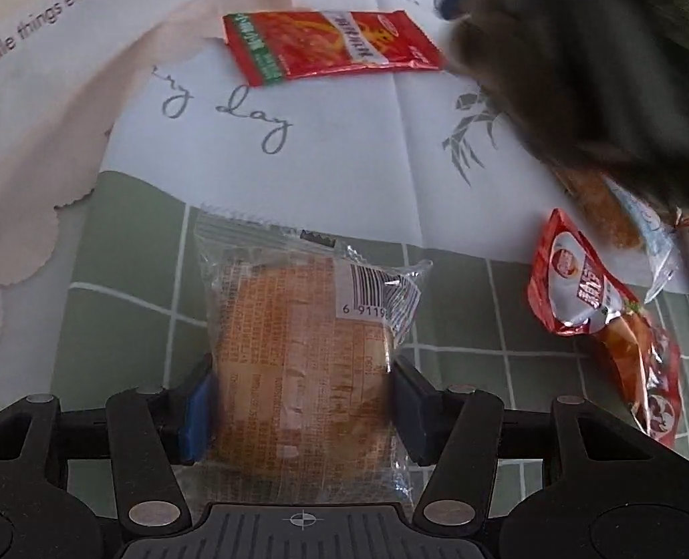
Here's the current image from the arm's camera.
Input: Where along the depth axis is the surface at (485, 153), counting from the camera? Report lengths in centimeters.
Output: About 27.9cm from the camera.
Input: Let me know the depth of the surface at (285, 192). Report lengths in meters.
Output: Roughly 0.214m from the viewpoint.
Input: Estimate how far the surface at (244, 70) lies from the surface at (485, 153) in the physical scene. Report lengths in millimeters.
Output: About 144mm.
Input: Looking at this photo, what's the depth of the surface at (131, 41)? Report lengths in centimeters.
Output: It's roughly 18.9cm from the lens.
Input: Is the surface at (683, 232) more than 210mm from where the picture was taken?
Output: yes
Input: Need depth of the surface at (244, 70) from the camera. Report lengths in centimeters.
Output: Its depth is about 23.9cm.
